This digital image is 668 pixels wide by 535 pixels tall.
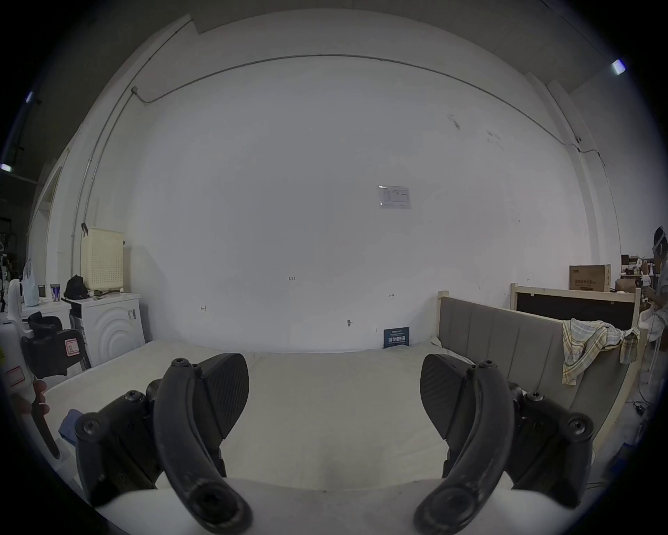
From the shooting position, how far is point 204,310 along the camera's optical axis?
3.748ft

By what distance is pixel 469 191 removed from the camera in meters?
1.251

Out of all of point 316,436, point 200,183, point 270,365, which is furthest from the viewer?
point 200,183

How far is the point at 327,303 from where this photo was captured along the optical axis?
3.878 ft

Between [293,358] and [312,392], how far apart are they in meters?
0.365

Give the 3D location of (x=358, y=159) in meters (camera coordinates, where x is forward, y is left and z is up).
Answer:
(1.210, -0.167, 0.737)

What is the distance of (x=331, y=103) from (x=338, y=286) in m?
1.400

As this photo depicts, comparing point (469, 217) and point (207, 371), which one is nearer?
point (207, 371)

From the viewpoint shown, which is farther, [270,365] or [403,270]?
[403,270]

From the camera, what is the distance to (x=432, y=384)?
3.04 inches

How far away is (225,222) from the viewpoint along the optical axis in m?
1.163

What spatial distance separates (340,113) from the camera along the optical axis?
120.5cm

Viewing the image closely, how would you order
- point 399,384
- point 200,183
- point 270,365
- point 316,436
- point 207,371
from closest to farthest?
point 207,371 → point 316,436 → point 399,384 → point 270,365 → point 200,183

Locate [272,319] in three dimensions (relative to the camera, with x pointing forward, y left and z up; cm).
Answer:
(116.1, 38.3, -31.8)

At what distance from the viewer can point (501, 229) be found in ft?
4.132

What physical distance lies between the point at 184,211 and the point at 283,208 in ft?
2.577

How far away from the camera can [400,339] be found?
47.12 inches

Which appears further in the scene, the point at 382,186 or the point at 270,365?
the point at 382,186

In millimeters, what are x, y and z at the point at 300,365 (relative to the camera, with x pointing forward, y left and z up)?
(950, 175, -513)

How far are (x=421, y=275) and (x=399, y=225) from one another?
0.355m

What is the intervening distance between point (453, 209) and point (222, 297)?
1724mm

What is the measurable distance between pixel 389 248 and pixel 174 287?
1.540 metres

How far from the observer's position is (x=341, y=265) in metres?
1.192
